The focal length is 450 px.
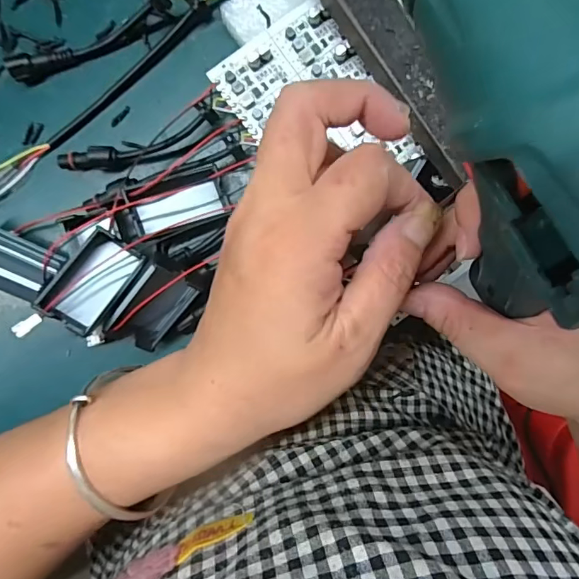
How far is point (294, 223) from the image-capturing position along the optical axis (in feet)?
0.486

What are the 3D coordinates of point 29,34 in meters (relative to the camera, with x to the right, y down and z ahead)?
(-0.138, -0.140, 0.277)

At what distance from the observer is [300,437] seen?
0.298 metres

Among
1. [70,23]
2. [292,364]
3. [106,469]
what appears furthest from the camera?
[70,23]

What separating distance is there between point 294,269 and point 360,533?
111 mm

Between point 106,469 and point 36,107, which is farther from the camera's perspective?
point 36,107

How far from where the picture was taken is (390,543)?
6.70 inches

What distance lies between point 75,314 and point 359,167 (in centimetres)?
18.8

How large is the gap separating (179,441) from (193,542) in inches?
2.51

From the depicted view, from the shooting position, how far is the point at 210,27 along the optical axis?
10.72 inches

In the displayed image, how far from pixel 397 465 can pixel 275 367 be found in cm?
10.7

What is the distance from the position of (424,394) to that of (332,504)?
142 mm

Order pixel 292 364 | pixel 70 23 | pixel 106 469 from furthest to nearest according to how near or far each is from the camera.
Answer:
pixel 70 23
pixel 106 469
pixel 292 364

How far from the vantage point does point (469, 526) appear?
0.587 ft

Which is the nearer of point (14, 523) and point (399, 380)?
point (14, 523)

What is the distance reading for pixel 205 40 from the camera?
27.4 cm

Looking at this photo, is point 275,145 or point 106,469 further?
point 106,469

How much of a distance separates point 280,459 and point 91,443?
0.348ft

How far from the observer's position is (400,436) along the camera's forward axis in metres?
0.251

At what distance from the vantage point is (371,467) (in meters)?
0.219

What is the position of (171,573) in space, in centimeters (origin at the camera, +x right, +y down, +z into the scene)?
(-4.5, 11.8, 19.4)

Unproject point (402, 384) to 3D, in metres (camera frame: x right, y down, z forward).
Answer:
(0.085, 0.069, 0.311)

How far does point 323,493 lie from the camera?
20.8cm
